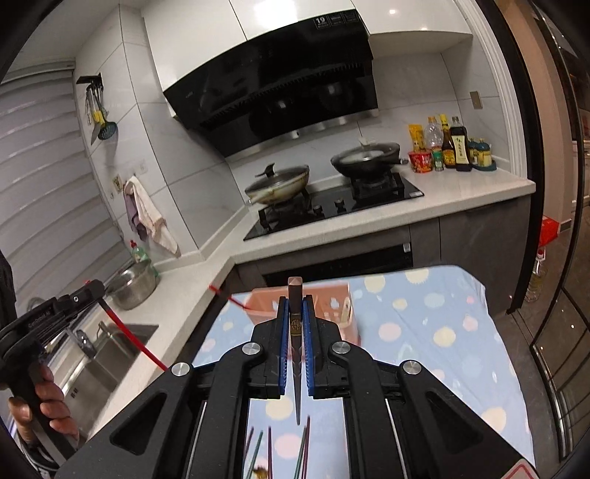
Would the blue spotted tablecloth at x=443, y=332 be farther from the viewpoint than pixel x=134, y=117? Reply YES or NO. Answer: NO.
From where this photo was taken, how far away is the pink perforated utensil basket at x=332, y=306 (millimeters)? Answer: 399 mm.
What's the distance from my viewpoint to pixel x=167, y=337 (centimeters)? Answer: 51.7 cm.
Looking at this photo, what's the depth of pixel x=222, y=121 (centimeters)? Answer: 97.3 cm.
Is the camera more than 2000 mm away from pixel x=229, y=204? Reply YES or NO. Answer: NO.
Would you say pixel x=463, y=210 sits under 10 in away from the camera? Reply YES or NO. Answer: NO.
